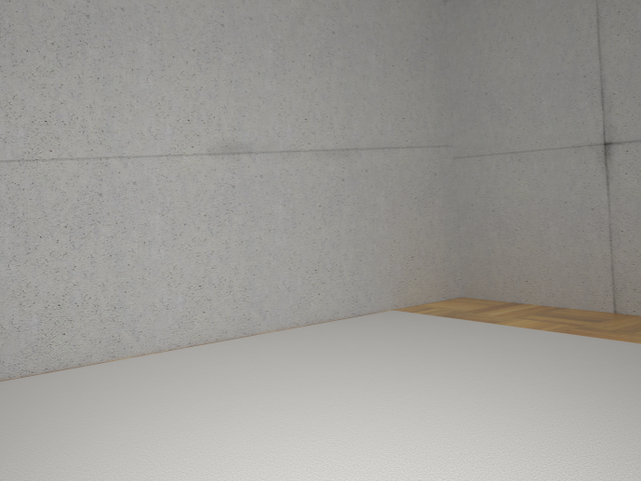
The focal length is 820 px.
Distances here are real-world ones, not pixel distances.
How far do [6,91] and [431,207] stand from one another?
3.16 metres

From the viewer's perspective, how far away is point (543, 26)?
5525 millimetres

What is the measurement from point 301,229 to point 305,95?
0.92m

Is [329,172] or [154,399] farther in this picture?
[329,172]

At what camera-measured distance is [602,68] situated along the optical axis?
5.18 meters

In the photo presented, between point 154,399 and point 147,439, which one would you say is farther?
point 154,399

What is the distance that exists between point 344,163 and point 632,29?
81.4 inches

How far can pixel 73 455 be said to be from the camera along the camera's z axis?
311 centimetres

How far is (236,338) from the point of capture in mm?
5324

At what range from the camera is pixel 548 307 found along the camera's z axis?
569 cm

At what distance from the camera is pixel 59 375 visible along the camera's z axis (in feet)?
14.9

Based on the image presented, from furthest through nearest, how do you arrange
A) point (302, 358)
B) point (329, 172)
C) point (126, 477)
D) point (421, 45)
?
point (421, 45), point (329, 172), point (302, 358), point (126, 477)

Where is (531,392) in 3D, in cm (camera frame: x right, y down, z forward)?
(90, 65, 354)

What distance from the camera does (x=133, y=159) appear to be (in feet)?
16.1

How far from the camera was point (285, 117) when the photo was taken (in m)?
5.50

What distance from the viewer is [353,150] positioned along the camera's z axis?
19.1 feet

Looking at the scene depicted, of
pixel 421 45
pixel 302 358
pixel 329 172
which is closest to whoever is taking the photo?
pixel 302 358

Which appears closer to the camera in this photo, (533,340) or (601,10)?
(533,340)

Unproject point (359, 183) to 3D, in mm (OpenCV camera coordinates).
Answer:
(280, -407, 5866)

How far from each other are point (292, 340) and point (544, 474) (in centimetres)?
267

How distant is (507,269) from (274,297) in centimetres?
177

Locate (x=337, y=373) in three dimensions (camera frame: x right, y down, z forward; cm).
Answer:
(8, 66, 414)

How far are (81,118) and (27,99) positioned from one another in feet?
1.03
